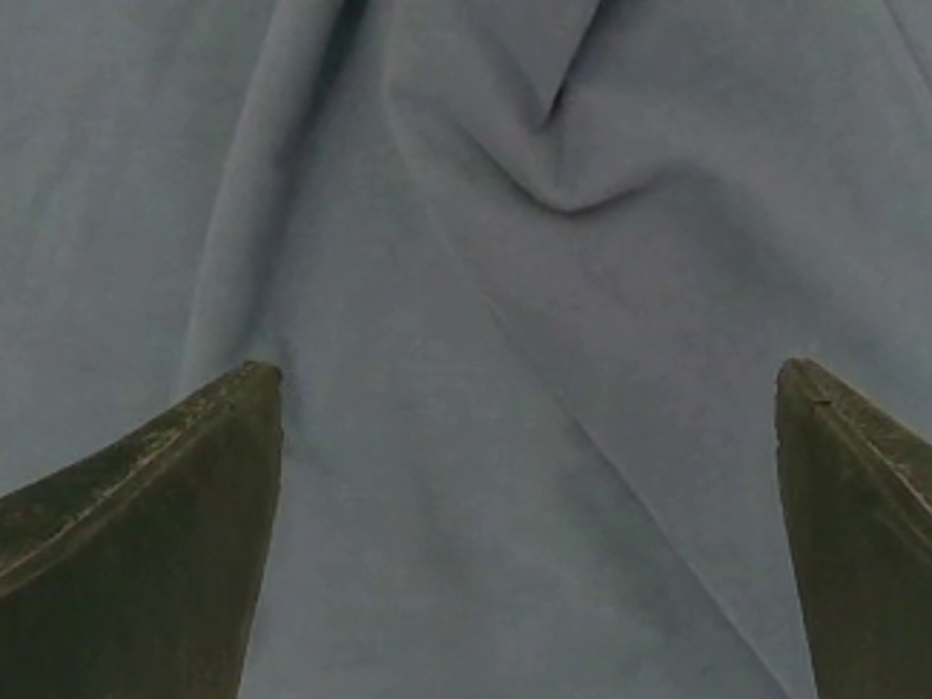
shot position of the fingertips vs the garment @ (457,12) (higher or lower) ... lower
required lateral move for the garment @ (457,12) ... left
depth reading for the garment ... 0.200 m
